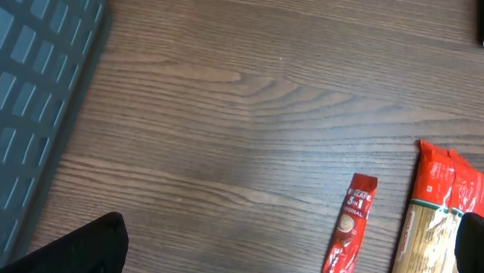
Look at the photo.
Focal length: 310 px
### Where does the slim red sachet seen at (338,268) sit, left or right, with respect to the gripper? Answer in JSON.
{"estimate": "right"}

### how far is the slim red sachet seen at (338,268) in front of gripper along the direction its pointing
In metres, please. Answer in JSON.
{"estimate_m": 0.139}

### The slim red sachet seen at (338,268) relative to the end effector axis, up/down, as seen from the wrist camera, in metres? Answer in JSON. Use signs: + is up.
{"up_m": -0.192}

